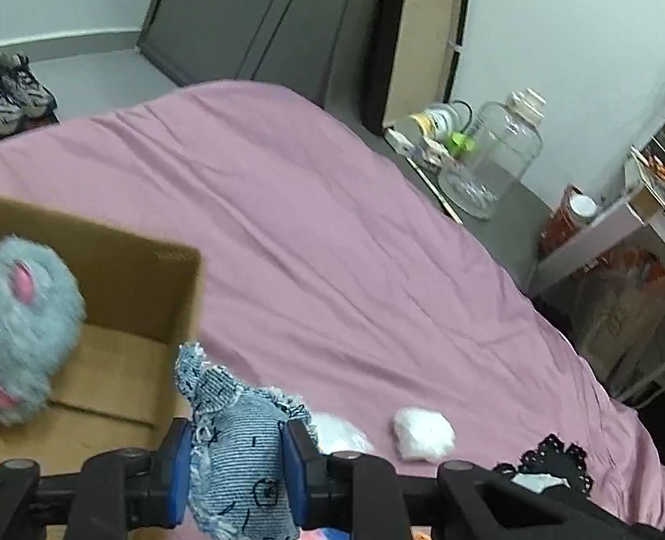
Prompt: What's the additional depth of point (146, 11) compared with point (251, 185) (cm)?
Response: 92.8 centimeters

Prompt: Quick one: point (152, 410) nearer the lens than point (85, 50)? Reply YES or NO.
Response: YES

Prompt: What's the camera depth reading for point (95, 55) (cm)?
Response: 137.5 centimeters

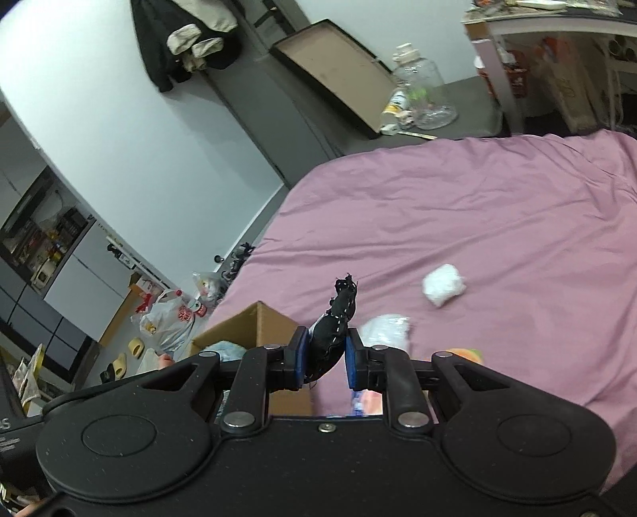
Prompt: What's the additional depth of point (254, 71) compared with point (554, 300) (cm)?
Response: 89.8 centimeters

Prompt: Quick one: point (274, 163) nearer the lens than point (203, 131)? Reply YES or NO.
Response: NO

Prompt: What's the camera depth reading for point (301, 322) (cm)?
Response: 41.0 centimeters

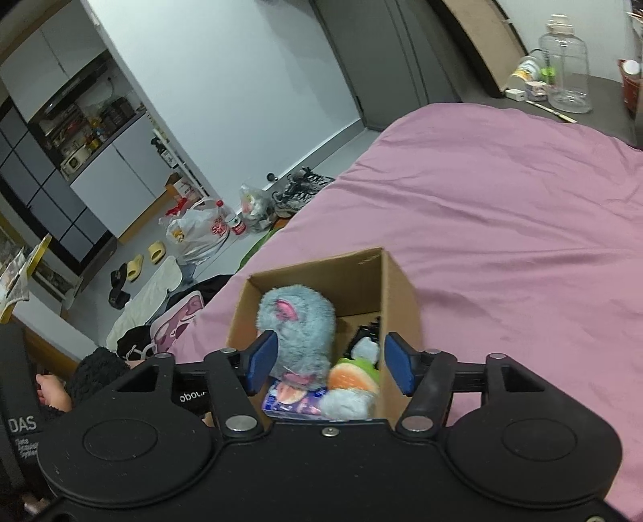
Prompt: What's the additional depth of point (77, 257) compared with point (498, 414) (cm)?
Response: 204.6 centimeters

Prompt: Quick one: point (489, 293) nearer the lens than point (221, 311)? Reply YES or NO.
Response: YES

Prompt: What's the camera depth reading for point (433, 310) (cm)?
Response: 28.1 centimeters

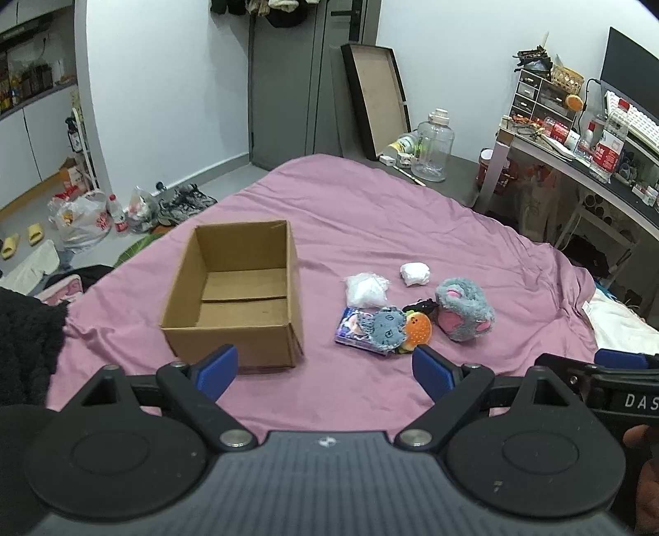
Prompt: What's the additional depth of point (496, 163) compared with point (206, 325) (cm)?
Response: 25.1 centimeters

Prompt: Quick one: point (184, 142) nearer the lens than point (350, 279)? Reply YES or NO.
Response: NO

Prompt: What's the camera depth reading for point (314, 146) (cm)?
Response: 145.8 centimeters

